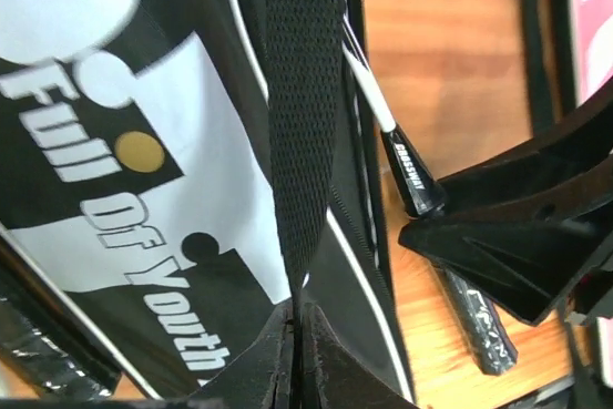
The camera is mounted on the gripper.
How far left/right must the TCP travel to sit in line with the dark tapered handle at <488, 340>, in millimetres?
127 to the right
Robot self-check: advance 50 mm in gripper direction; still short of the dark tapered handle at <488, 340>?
Yes
